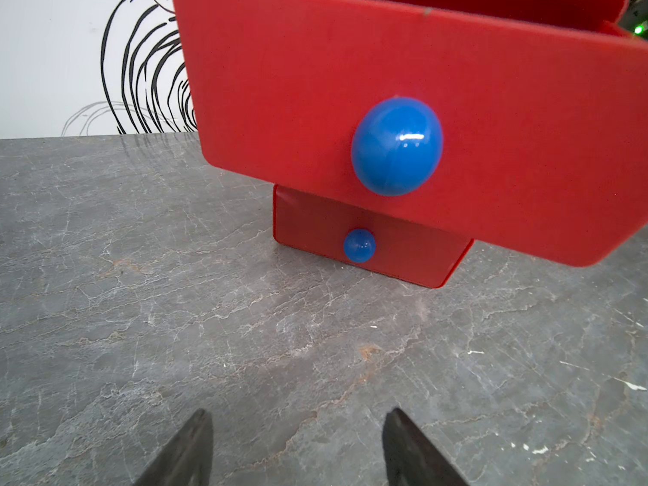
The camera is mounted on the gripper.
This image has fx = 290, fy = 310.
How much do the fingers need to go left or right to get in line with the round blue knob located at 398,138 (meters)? Roughly 0.032 m to the right.
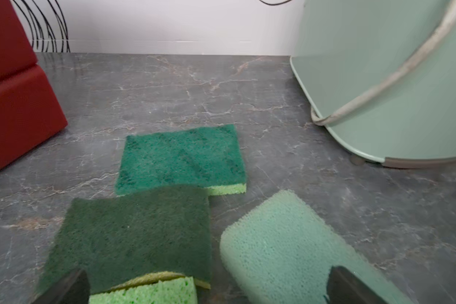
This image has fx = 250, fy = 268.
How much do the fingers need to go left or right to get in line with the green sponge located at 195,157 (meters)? Roughly 0.015 m to the left.
